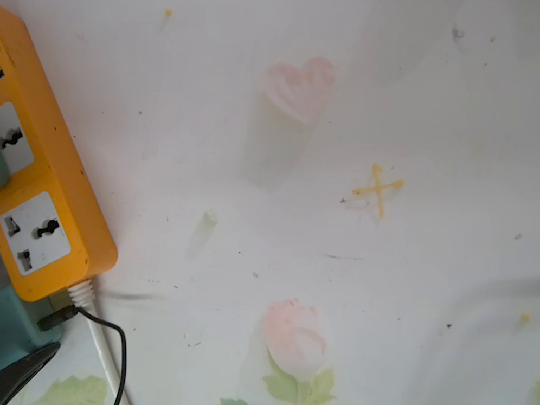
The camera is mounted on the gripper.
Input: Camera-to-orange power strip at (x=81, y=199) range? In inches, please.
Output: 7.8
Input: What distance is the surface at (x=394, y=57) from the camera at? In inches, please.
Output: 8.1
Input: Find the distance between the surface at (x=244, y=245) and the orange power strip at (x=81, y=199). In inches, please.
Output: 3.8
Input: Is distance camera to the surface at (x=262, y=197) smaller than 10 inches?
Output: Yes.
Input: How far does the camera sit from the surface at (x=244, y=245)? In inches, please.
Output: 8.3
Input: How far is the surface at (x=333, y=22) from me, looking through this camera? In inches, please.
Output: 8.2
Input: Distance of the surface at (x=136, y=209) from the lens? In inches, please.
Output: 8.4
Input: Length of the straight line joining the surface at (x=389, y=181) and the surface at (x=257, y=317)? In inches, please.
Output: 4.0
